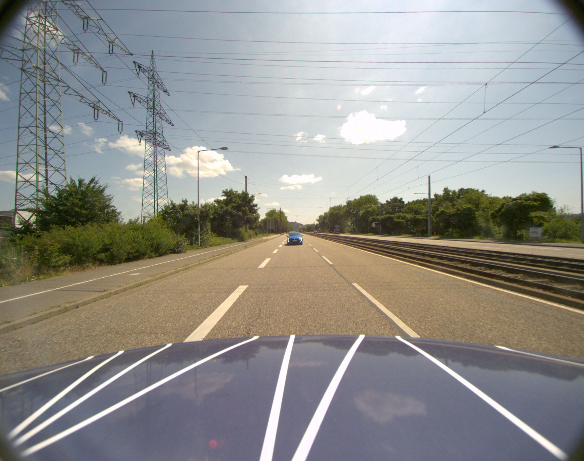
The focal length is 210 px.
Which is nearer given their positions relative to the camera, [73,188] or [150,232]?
[150,232]

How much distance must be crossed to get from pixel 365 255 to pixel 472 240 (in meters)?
22.2

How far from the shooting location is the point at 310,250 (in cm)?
1691

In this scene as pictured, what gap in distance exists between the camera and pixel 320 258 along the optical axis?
11.6 metres

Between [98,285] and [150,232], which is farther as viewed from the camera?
[150,232]

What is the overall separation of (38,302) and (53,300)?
0.24 metres

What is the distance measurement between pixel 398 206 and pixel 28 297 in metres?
74.5

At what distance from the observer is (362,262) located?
10.3 meters

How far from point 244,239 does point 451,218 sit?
3223 cm

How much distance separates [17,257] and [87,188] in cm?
1386

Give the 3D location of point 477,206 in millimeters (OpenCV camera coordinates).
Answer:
(29028, -4076, 32382)

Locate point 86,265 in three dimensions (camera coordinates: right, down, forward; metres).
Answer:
(-8.28, 1.32, 8.22)

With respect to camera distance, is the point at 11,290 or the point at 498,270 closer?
the point at 11,290

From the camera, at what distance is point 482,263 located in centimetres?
904

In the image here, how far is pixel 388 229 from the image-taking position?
5883 centimetres

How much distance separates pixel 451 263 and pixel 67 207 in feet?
88.3

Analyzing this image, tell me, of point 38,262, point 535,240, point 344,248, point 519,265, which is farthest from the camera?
point 535,240

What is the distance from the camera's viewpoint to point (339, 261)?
10.6 meters

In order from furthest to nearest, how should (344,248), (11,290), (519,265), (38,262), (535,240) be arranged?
(535,240) > (344,248) > (519,265) > (38,262) > (11,290)

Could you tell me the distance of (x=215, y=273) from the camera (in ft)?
28.4

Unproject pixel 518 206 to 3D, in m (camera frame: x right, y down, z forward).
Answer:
(23.54, -2.80, 21.44)

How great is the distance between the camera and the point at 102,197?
58.6ft

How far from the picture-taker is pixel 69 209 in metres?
16.1
